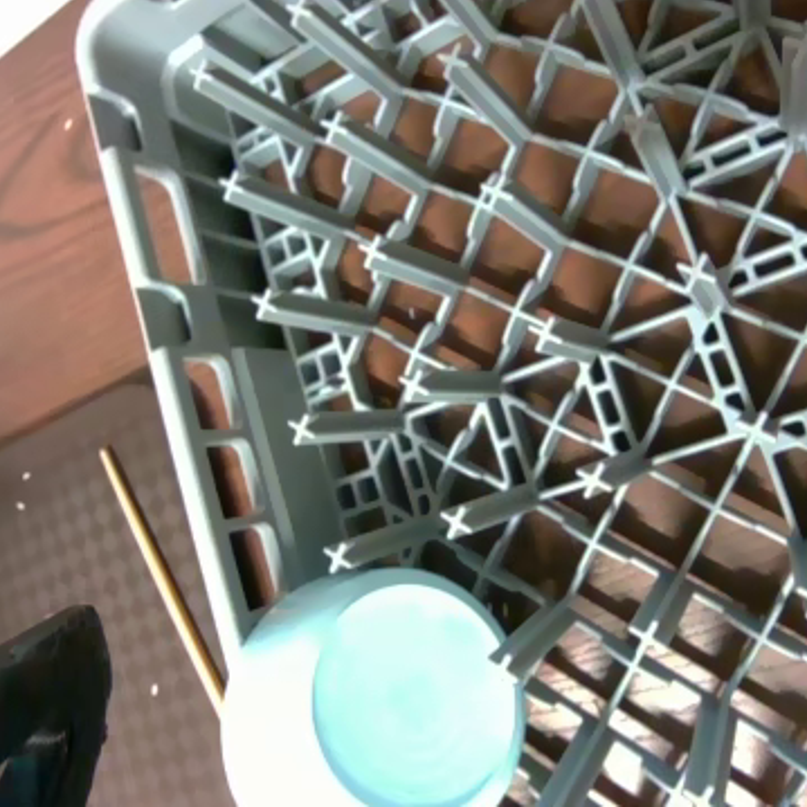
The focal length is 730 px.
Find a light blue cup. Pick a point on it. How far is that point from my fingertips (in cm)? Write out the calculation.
Where the fingertips would meet: pixel (471, 667), depth ≈ 9.5 cm
Light blue cup: pixel (374, 715), depth ≈ 25.5 cm
Ahead = object depth − fingertip depth = 25.5 − 9.5 = 16.0 cm
Right of the fingertips ≈ -3.4 cm
Down from the fingertips ≈ 7.6 cm
Straight-line distance = √(ahead² + right² + down²) = √(16.0² + (-3.4)² + 7.6²) = 18.0 cm
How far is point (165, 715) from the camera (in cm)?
42.2
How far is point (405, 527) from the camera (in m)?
0.318
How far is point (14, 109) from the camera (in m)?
0.474
